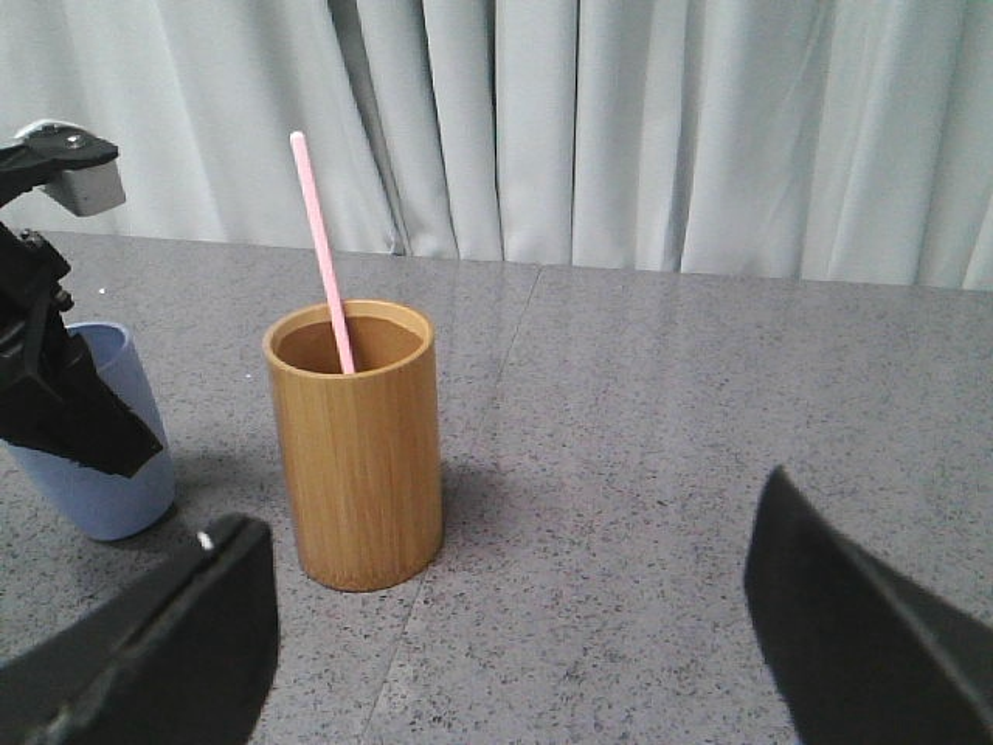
Q: which way to nudge the arm for the cup at (357, 433), left or right
Tell me briefly.
A: Left, no doubt.
Q: By how much, and which way, is the pale pink chopstick at (339, 337) off to the side of the gripper? Tell me briefly.
A: Best guess: 82 millimetres to the left.
Q: Guess how far the cup at (357, 433) is from the lens. Tell me briefly.
A: 349 millimetres or so.
